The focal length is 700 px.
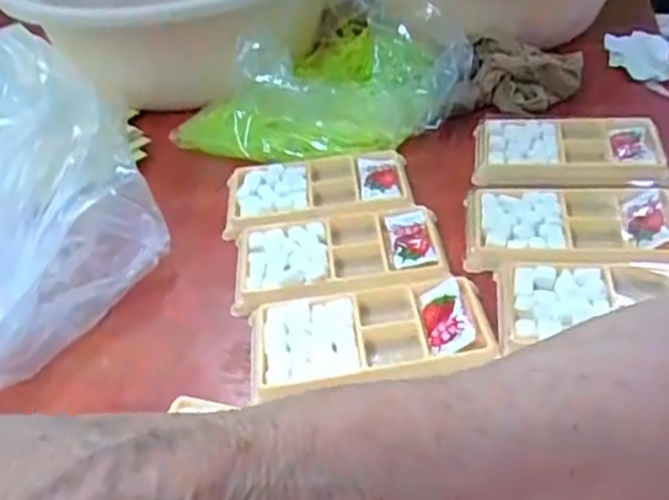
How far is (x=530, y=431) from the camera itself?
0.180 meters

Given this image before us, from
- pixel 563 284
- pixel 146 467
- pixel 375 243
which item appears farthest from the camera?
pixel 375 243

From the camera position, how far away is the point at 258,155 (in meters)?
0.567

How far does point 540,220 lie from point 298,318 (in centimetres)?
17.3

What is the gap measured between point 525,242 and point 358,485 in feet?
1.040

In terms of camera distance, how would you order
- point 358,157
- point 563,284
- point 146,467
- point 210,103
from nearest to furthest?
point 146,467, point 563,284, point 358,157, point 210,103

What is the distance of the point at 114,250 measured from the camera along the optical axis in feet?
1.568

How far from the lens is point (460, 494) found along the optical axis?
17.2 centimetres

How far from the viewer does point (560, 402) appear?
188mm

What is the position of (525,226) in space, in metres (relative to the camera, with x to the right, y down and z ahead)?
(0.124, -0.015, 0.457)

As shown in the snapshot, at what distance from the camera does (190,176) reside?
57.4cm

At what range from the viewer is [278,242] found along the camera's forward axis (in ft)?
1.540

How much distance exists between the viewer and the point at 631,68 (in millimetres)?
621

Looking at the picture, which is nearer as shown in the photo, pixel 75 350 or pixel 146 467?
pixel 146 467

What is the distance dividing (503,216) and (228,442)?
0.356 metres

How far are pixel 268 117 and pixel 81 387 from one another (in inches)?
10.67

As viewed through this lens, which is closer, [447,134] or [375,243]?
[375,243]

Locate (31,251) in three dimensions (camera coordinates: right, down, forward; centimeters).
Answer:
(-17.9, 0.1, 41.6)

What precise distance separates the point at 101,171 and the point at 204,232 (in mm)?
83

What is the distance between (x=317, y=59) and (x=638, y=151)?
0.978ft

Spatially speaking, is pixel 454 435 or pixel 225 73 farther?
pixel 225 73

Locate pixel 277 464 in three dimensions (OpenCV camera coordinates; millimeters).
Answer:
(-12, 45, 147)

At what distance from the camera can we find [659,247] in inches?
16.77
